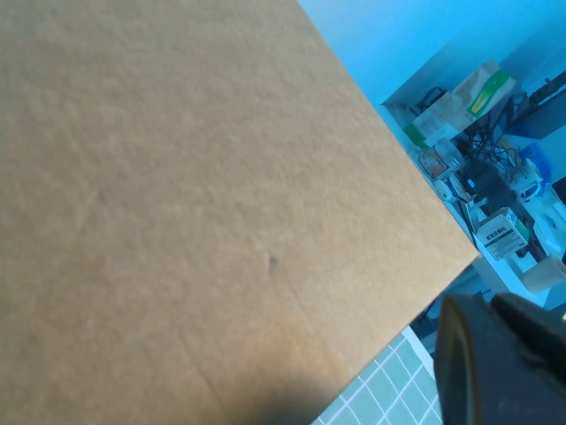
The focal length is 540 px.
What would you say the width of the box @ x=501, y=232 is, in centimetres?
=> About 9 centimetres across.
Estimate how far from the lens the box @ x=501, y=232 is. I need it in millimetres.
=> 1128 millimetres from the camera.
